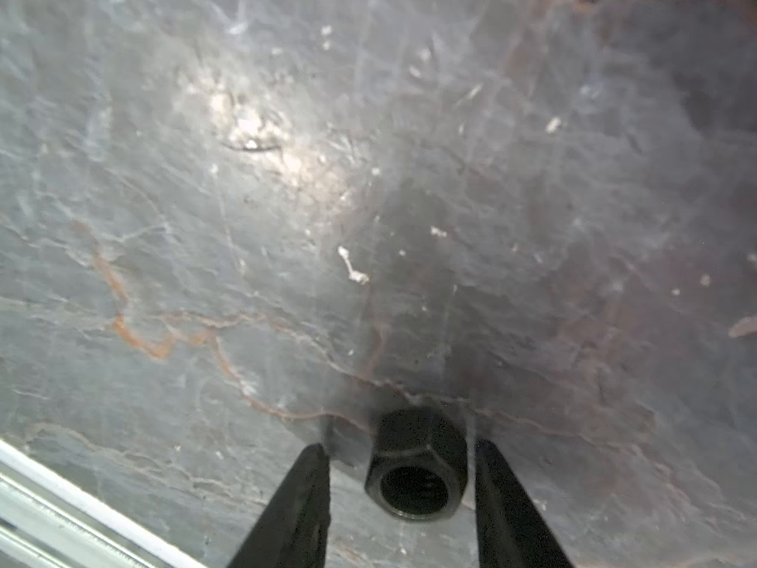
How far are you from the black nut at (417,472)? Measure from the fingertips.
0.8 centimeters.
